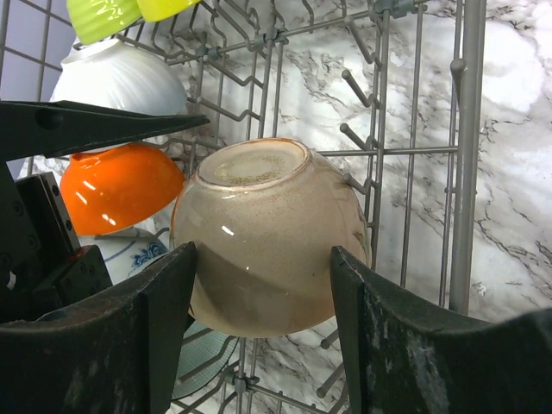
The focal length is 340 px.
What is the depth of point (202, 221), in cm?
15.1
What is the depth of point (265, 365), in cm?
32.4
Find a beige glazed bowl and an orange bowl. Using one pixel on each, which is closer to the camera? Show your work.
Beige glazed bowl: pixel (265, 207), depth ≈ 14.5 cm
Orange bowl: pixel (114, 189), depth ≈ 28.1 cm
Comparison: 14.5 < 28.1
Answer: beige glazed bowl
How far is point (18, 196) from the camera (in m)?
0.138
